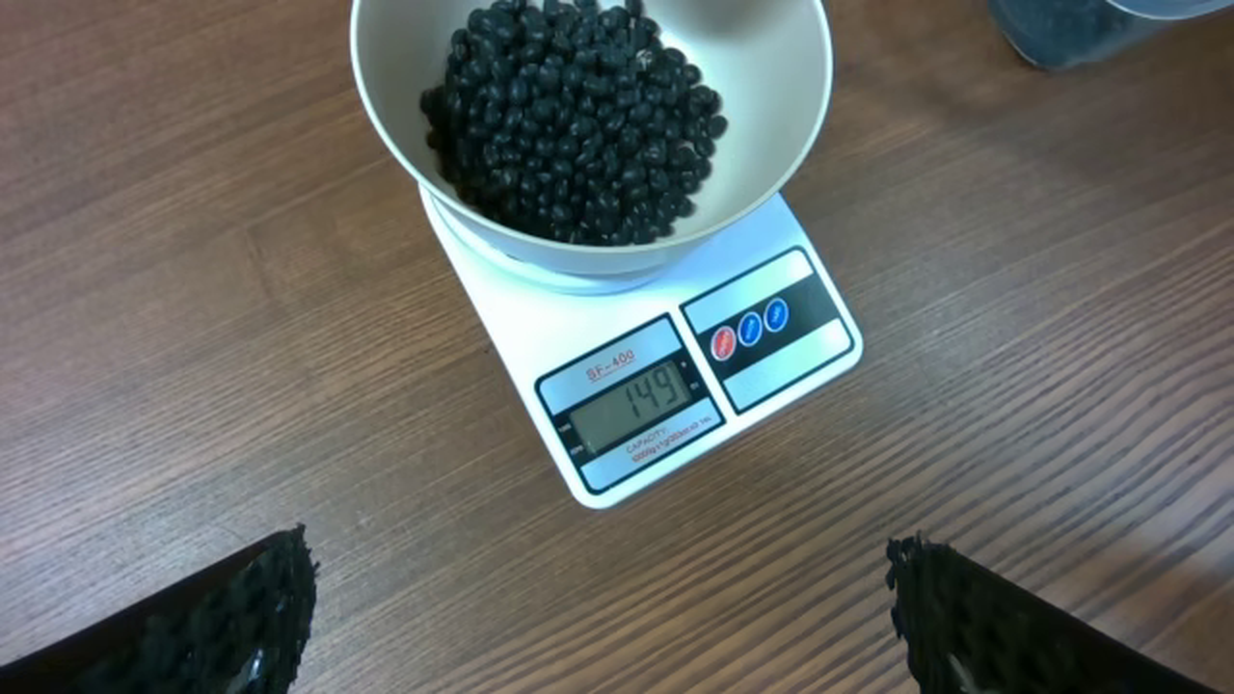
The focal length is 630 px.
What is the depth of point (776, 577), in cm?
27.9
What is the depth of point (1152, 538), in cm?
30.0
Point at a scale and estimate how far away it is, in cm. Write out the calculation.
Location: (658, 357)
Opposite edges: (502, 355), (786, 204)
Size in pixels = √((786 - 502)² + (355 - 204)²) = 322 px
Real size ≈ 15.0 cm
Depth = focal length · real size / size in pixels = 630 · 15.0 / 322 = 29.3 cm
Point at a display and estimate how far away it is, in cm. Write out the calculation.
Location: (652, 394)
Opposite edges: (579, 435), (682, 379)
Size in pixels = √((682 - 579)² + (435 - 379)²) = 117 px
Real size ≈ 5.1 cm
Depth = focal length · real size / size in pixels = 630 · 5.1 / 117 = 27.5 cm
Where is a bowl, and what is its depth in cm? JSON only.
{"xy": [756, 41], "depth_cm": 26.2}
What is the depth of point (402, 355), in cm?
28.6
